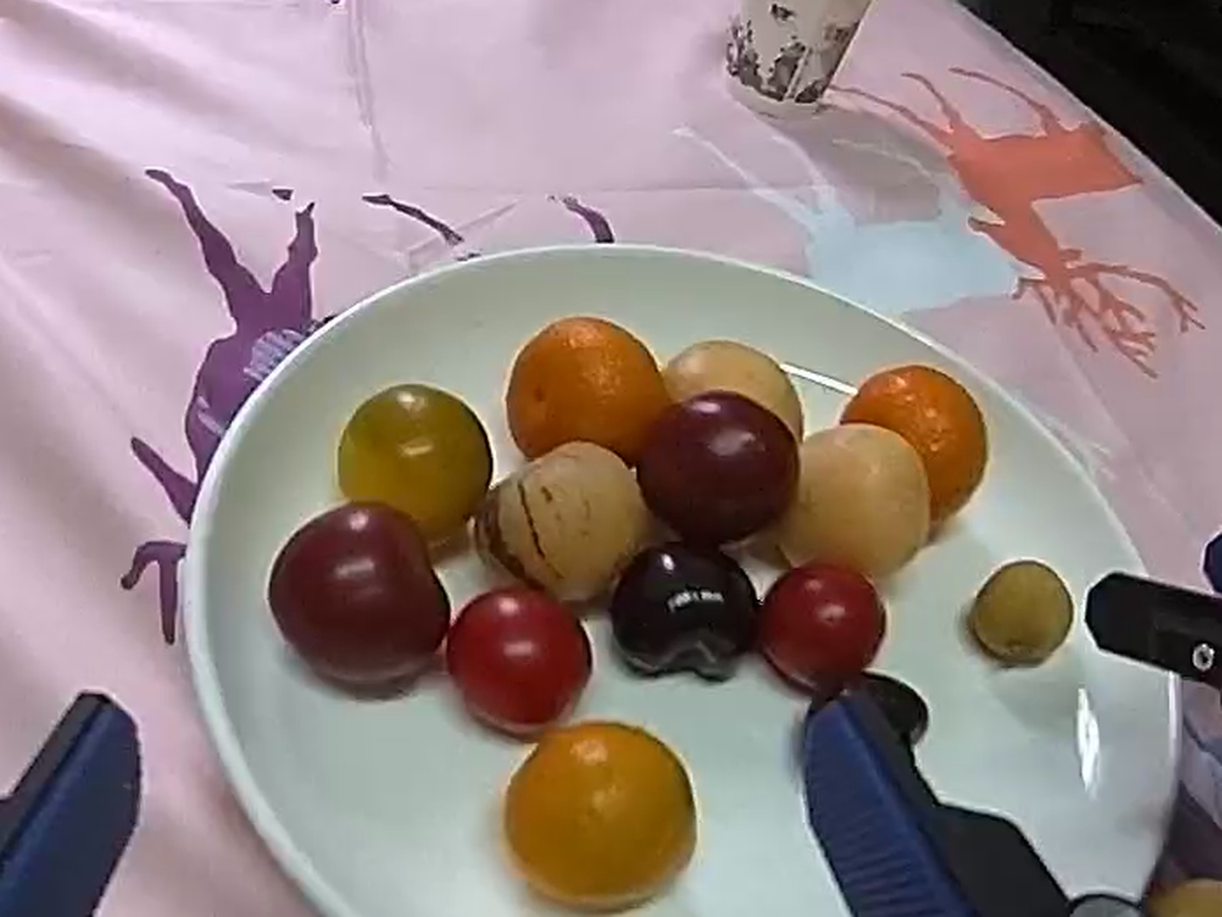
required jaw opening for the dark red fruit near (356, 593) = 36 mm
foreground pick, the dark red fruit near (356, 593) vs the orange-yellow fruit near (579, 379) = The dark red fruit
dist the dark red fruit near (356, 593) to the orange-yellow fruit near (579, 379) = 87 mm
